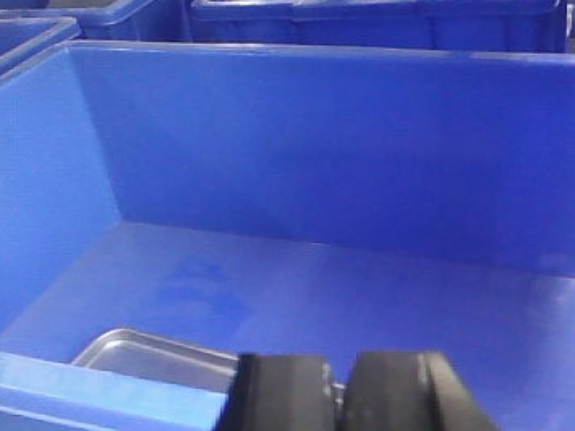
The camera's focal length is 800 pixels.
Q1. How far is the silver tray at pixel (x=161, y=358) located from point (x=478, y=216) in cm? Digits only.
A1. 24.8

Q2. How far is point (x=321, y=365) located from point (x=183, y=242) in cm? Digits only.
A2. 59.5

Q3. How far is point (x=110, y=119) located from point (x=73, y=222) in cm? Digits only.
A3. 9.3

Q4. How far is point (x=538, y=229) located from point (x=549, y=271) in cm? Digits only.
A4. 3.9

